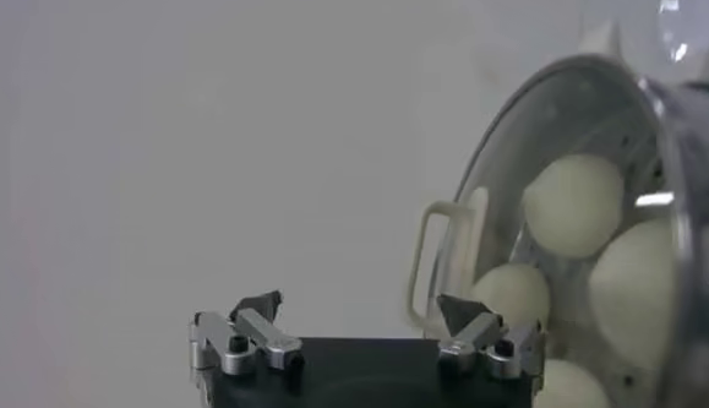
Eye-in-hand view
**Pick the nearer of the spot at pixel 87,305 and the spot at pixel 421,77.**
the spot at pixel 87,305

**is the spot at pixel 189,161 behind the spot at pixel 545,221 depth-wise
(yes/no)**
yes

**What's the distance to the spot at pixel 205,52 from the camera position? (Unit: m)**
0.601 metres

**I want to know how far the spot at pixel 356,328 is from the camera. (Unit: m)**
0.568 metres

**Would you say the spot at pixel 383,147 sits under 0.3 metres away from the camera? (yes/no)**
no

